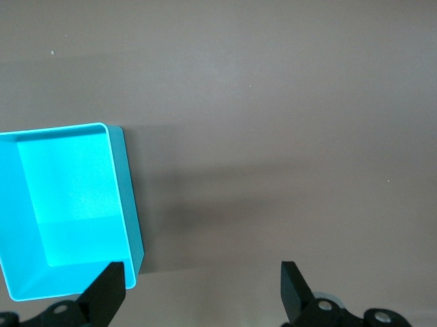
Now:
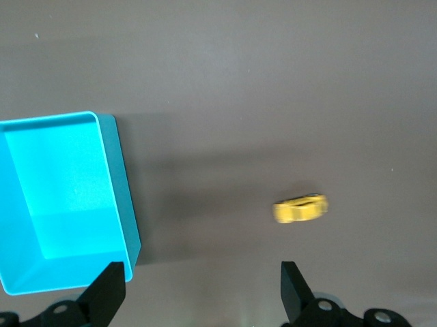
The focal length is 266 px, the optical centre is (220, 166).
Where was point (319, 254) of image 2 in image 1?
[319, 264]
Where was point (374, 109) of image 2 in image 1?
[371, 124]
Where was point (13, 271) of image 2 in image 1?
[19, 277]
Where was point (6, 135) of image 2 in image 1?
[18, 144]
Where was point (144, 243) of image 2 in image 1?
[147, 252]
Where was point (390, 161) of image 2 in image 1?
[387, 174]
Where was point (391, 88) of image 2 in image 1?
[387, 104]
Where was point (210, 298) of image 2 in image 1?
[211, 308]
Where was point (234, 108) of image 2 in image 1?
[237, 121]
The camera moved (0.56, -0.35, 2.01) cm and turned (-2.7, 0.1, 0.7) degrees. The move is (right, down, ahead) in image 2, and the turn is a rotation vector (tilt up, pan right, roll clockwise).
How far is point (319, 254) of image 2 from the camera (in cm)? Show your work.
In image 1: (319, 264)
Lens distortion: small
With the camera's turn undone = (319, 264) rotated by (2.7, -0.1, -0.7) degrees = (318, 249)
Shift in y = 249 − 254 = -5 px, too small to triangulate
Estimated depth ≈ 61.3 cm
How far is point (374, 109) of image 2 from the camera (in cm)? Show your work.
In image 1: (371, 124)
Lens distortion: small
With the camera's turn undone = (371, 124) rotated by (2.7, -0.1, -0.7) degrees = (371, 109)
Shift in x = 371 − 374 = -3 px, too small to triangulate
Estimated depth ≈ 53.1 cm
